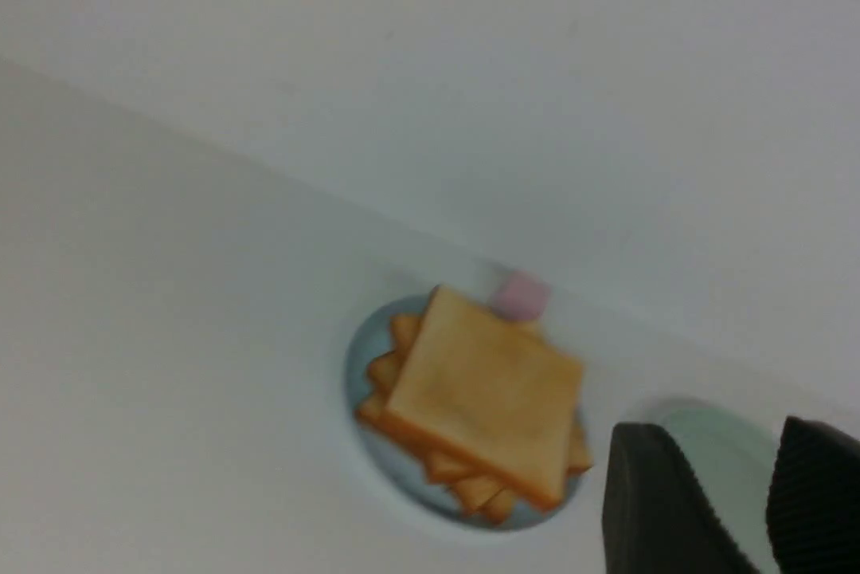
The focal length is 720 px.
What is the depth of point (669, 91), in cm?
50.6
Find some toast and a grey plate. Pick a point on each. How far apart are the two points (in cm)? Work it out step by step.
Toast: at (485, 393), depth ≈ 51.4 cm
Grey plate: at (400, 467), depth ≈ 48.6 cm
Gap in the image plane ≈ 7.5 cm
Depth gap = 51.4 − 48.6 = 2.8 cm
Distance = √(gap in the image plane² + depth gap²) = √(7.5² + 2.8²) = 8.0 cm
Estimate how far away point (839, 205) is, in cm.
56.0
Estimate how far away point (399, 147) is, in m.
0.56
